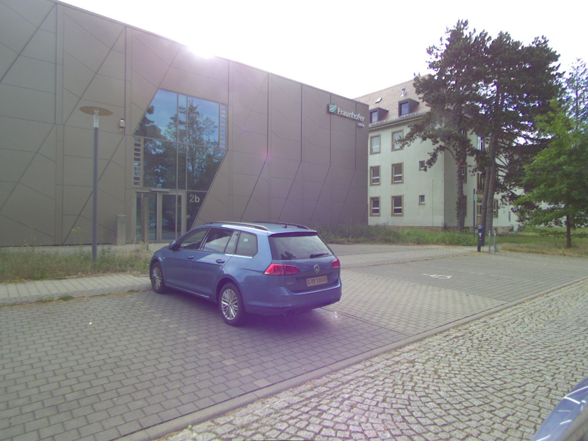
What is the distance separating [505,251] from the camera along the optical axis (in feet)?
61.4

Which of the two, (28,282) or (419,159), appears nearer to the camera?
(28,282)

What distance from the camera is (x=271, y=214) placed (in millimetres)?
22167

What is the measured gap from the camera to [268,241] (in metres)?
5.16

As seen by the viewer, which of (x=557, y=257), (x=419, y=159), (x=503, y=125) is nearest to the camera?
(x=557, y=257)

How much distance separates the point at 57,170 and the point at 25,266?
8097 mm

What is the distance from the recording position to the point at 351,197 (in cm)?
2693

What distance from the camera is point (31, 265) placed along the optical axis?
8351 mm

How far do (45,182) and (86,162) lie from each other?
5.91 ft

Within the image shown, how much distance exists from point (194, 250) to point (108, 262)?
4531 millimetres

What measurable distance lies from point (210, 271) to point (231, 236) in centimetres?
66

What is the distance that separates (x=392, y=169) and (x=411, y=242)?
20.4 metres

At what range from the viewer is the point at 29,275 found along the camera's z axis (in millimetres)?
8195

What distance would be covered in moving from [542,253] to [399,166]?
2499cm

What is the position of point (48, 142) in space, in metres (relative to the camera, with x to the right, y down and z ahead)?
(-10.09, -3.08, 14.62)

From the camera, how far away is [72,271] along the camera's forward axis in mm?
8819

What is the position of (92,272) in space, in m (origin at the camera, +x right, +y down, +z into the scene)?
(-5.06, 1.26, 9.03)

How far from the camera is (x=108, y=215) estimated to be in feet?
52.9

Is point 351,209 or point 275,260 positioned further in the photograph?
point 351,209

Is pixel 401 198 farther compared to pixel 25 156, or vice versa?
pixel 401 198

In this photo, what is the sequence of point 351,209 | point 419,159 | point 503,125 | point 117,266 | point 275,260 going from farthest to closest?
point 419,159, point 503,125, point 351,209, point 117,266, point 275,260

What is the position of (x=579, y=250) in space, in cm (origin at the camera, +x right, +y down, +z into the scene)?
(1402, 142, 1840)

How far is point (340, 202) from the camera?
1034 inches
